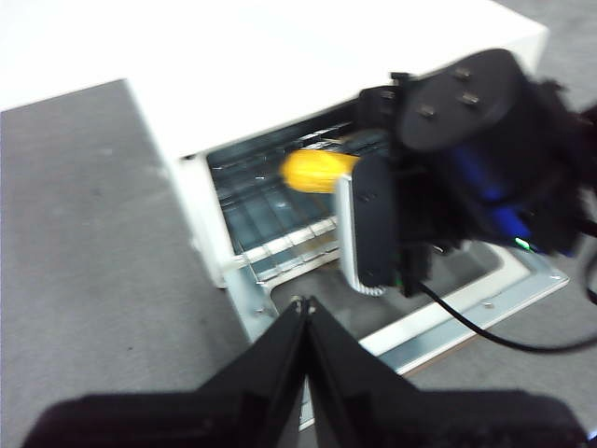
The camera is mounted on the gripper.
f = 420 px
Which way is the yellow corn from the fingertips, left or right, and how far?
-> 11 millimetres right.
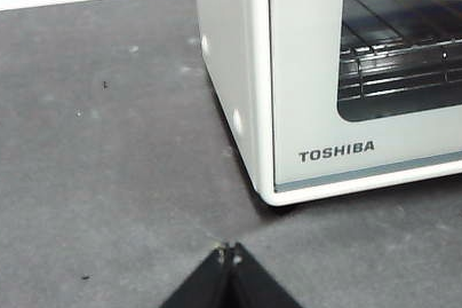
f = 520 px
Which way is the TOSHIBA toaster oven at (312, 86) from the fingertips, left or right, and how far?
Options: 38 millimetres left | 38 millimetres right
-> 38 millimetres right
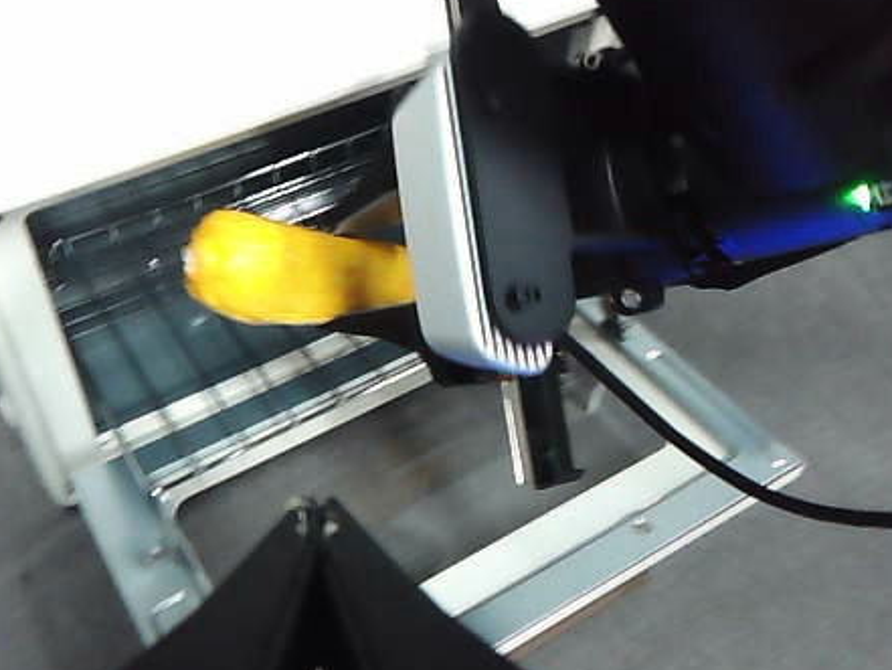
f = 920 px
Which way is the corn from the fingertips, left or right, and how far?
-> 8 millimetres left.
